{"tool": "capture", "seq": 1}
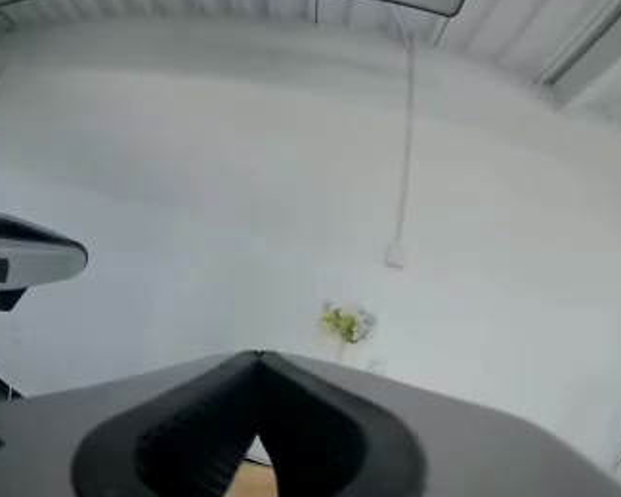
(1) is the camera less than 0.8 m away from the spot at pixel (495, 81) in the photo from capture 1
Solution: No.
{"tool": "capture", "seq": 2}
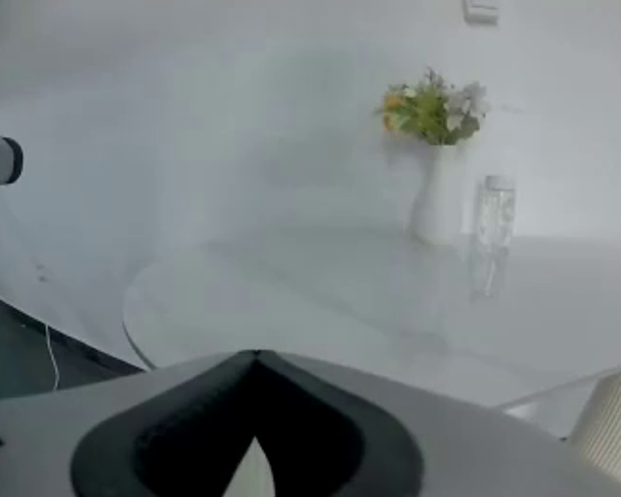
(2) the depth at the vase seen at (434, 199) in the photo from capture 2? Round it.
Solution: 0.6 m.
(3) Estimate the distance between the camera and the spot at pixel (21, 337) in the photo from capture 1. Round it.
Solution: 1.1 m.
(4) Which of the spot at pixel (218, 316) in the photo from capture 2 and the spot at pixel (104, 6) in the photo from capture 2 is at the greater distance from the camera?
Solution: The spot at pixel (104, 6) in the photo from capture 2.
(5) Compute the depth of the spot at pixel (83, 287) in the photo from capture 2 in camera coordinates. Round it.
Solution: 1.0 m.
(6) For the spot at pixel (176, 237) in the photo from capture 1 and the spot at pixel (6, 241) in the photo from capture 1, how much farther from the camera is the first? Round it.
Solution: 1.1 m.
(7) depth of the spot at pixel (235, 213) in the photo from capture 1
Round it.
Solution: 1.2 m.
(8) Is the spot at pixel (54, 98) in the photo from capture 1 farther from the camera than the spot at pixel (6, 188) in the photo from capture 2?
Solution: Yes.
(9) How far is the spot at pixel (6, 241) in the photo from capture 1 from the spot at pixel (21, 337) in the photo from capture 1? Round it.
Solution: 1.7 m.
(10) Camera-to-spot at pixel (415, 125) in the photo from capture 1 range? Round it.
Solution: 1.4 m.
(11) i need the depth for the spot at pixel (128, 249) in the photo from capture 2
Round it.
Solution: 0.9 m.
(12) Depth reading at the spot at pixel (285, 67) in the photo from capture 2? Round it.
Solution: 0.7 m.
